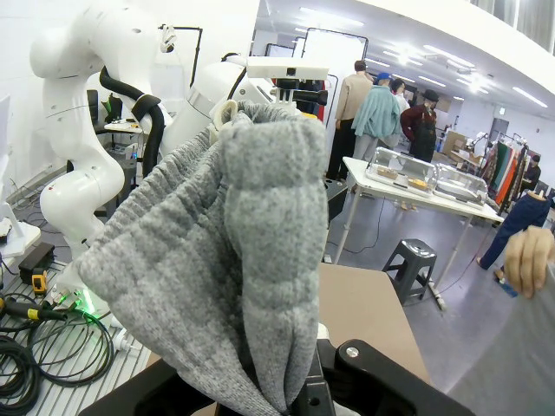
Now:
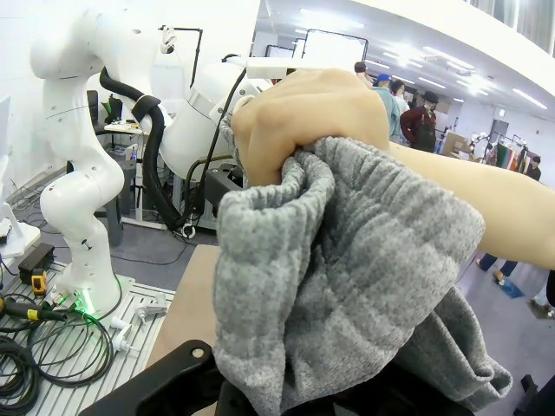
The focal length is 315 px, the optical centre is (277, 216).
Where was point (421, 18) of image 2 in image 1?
[421, 17]
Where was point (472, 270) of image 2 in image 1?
[473, 269]
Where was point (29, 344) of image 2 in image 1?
[29, 344]
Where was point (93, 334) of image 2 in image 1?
[93, 333]
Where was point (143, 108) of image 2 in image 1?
[143, 108]
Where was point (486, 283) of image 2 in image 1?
[487, 282]
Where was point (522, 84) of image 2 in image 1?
[522, 82]
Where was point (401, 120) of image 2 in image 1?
[402, 119]
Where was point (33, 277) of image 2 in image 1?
[33, 277]
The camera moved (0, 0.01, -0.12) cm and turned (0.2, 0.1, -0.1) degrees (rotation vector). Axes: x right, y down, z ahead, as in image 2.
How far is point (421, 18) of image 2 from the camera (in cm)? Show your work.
In image 1: (421, 17)
Lens distortion: too large to triangulate
Depth by eye: about 324.4 cm
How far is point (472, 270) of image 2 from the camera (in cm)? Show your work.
In image 1: (473, 269)
Lens distortion: too large to triangulate
Depth by eye: about 282.0 cm
